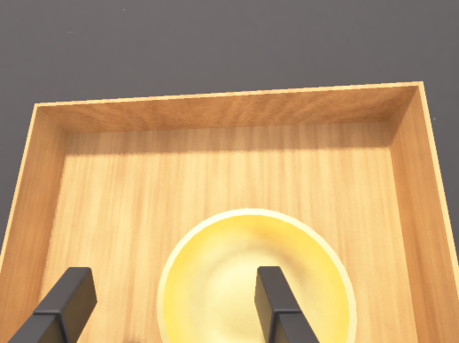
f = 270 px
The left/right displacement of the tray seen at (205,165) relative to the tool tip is 1.3 cm to the right.
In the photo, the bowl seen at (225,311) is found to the right of the gripper.
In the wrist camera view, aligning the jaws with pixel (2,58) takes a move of 15.0 cm to the left and 10.2 cm up.
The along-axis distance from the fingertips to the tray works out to 7.5 cm.
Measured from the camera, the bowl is 13.9 cm away.
